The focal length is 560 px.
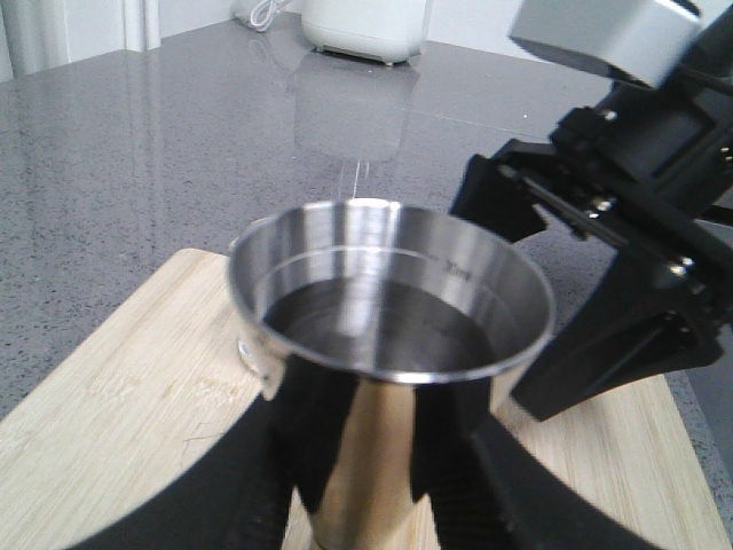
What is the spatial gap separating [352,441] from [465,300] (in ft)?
0.12

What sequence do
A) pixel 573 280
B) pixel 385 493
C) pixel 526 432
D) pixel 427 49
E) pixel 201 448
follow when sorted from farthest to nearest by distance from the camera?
pixel 427 49 → pixel 573 280 → pixel 526 432 → pixel 201 448 → pixel 385 493

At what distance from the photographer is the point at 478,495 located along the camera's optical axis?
0.08 meters

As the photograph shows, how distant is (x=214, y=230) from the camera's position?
39.7 cm

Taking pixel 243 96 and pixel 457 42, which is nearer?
pixel 243 96

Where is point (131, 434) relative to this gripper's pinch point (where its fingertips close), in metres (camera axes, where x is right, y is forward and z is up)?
(-0.090, 0.103, -0.037)

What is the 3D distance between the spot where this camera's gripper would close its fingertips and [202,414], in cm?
13.9

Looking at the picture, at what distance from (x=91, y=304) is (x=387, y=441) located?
0.911 ft

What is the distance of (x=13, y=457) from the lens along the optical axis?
7.95 inches

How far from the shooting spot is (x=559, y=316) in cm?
37.0

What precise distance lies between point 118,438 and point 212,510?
0.566 ft

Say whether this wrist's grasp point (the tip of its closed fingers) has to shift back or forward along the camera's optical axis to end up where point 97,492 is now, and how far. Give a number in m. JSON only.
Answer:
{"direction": "forward", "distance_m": 0.080}

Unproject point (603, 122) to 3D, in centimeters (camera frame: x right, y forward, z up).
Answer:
(9.4, 22.6, 5.2)

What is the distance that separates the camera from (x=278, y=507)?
88mm

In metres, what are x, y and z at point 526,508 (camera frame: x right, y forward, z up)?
(0.020, 0.070, -0.032)

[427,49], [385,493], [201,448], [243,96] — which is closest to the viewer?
[385,493]

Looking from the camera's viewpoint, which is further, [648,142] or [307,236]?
[648,142]

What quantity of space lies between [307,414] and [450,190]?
0.47 metres

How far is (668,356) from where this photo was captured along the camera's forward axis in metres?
0.21

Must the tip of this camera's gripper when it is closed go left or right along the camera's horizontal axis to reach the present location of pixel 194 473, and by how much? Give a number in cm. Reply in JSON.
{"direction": "left", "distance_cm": 2.3}

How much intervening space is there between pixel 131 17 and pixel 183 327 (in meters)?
0.63

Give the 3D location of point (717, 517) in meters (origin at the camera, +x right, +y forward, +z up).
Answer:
(0.139, 0.226, -0.106)

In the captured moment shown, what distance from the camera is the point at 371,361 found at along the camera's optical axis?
11.2cm

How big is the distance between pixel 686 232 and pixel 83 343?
251mm

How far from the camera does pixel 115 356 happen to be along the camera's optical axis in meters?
0.25

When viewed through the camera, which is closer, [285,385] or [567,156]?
[285,385]

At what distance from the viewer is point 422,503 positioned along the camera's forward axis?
212 mm
